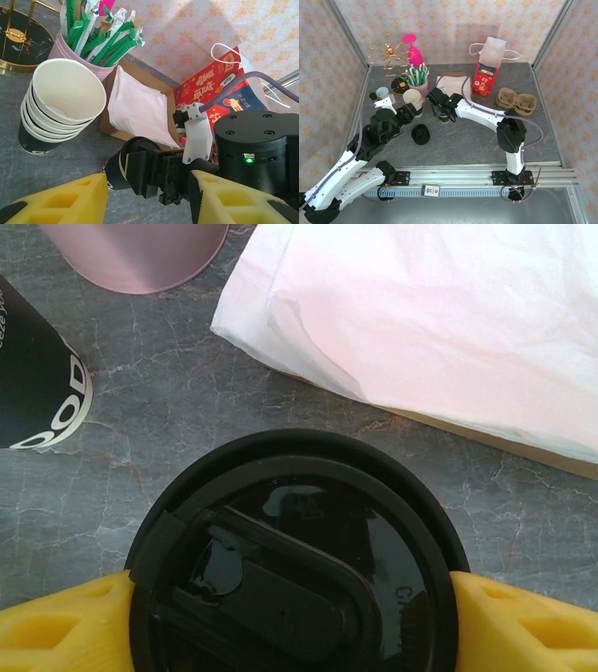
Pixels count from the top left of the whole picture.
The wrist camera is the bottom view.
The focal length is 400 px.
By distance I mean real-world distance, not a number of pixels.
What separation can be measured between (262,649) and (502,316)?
19.0 centimetres

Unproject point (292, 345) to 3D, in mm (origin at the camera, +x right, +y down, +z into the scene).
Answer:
(-2, -38, 144)

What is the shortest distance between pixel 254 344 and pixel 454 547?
0.10m

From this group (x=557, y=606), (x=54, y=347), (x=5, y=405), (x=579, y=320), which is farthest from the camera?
(x=579, y=320)

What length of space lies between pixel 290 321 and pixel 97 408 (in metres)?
0.14

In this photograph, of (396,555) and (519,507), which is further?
(519,507)

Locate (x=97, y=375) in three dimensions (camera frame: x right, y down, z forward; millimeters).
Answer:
(-113, -41, 221)

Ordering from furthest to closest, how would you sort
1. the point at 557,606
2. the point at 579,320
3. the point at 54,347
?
1. the point at 579,320
2. the point at 54,347
3. the point at 557,606

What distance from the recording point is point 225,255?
0.23 meters

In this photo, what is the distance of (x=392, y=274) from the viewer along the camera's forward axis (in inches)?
7.34

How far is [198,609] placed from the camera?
0.08m

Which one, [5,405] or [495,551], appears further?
[495,551]

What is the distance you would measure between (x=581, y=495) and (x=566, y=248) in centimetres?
13.8

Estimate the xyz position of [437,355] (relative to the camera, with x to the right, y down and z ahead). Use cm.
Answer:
(6.0, -4.0, 16.8)

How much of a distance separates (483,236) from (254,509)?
0.20m

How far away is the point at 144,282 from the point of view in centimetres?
21.7

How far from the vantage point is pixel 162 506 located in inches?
3.78

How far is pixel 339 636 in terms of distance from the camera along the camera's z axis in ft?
0.27

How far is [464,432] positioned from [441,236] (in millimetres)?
103

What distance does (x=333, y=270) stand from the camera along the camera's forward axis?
175 mm

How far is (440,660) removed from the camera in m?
0.08

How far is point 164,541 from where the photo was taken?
0.08 m

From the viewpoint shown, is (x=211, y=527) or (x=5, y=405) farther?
(x=5, y=405)
